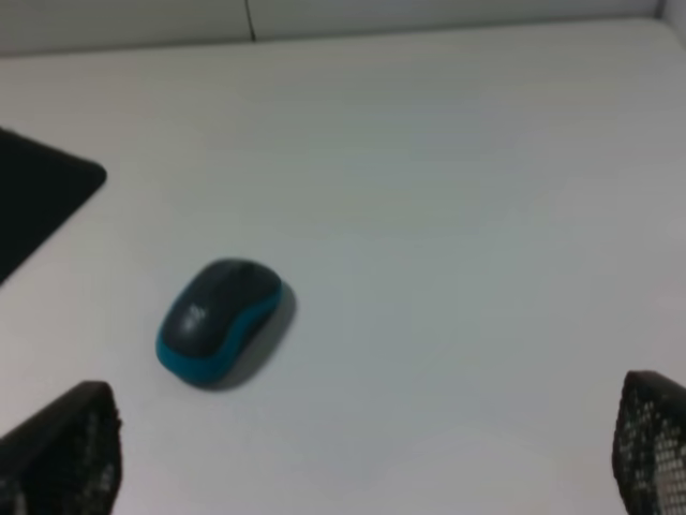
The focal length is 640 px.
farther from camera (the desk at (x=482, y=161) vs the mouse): The desk.
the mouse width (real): 54 millimeters.
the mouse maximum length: 92 millimeters.
